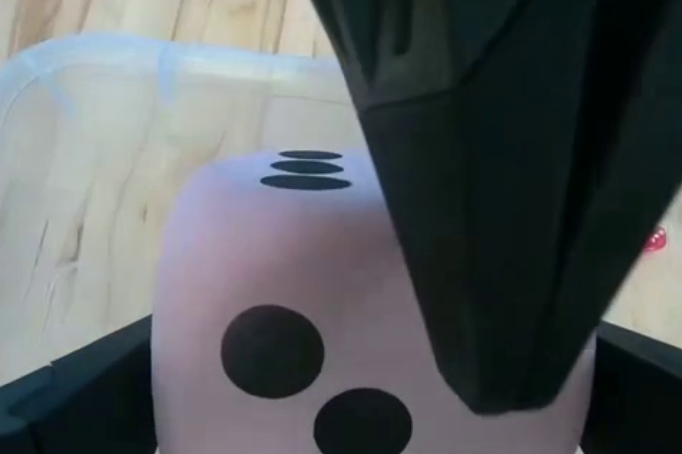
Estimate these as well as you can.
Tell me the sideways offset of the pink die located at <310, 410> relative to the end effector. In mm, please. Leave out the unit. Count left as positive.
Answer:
12
